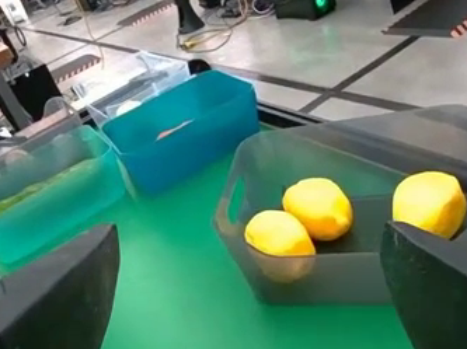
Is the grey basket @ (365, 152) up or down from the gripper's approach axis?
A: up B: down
B
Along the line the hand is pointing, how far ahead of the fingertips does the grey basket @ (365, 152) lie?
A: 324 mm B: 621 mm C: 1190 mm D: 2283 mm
A
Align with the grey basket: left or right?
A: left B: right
B
